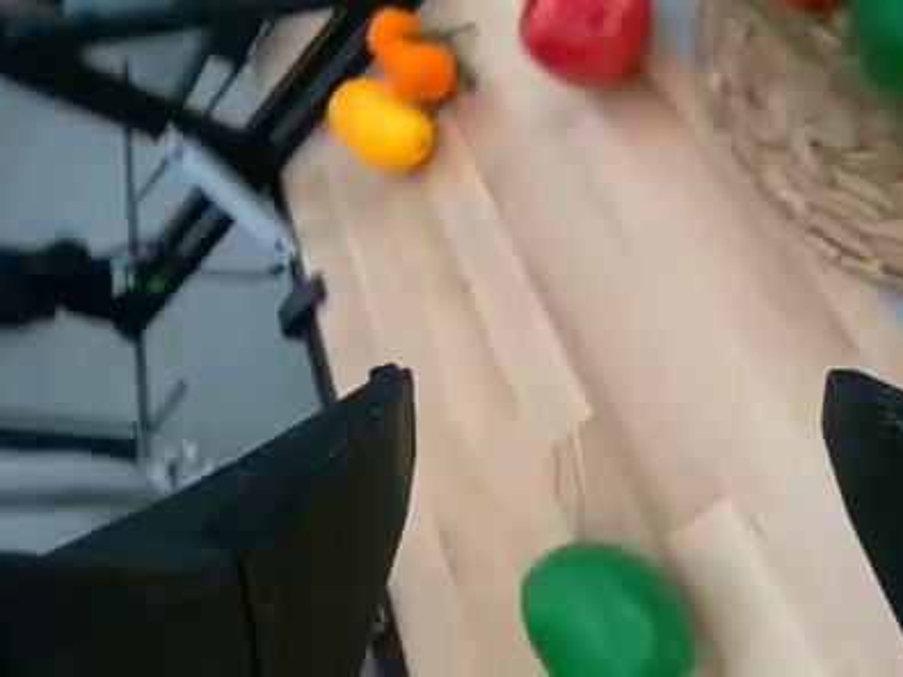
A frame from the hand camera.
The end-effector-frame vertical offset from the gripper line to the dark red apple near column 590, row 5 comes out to 5.0 centimetres up.
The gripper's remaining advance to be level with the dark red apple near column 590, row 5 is 35.5 centimetres.
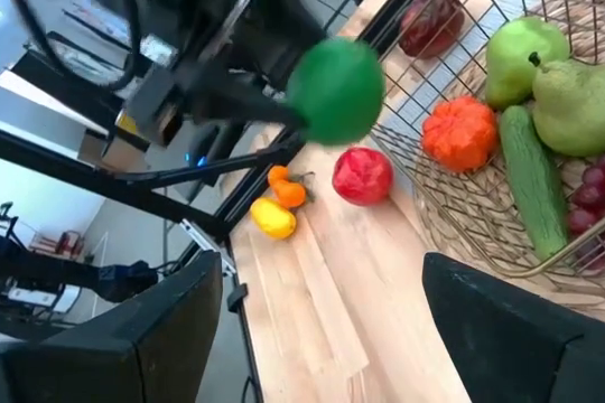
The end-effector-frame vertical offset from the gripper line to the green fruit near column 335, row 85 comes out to 4.6 centimetres up.
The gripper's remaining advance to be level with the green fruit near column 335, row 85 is 13.7 centimetres.
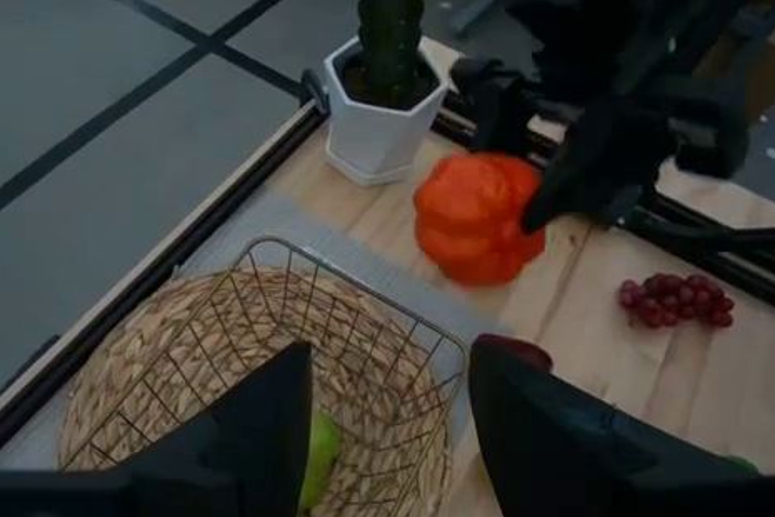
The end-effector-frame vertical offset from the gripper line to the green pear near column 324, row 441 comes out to 24.4 centimetres down.
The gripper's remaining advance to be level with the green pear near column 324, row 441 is 30.3 centimetres.
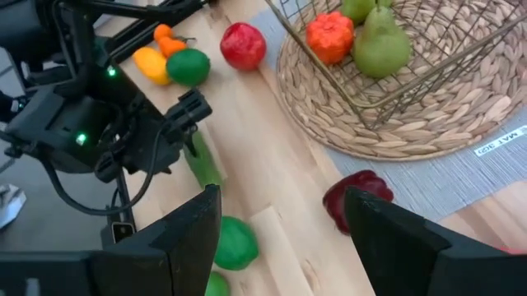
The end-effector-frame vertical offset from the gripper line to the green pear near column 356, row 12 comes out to 11.5 centimetres up.
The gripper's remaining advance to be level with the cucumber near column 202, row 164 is 31.0 centimetres.
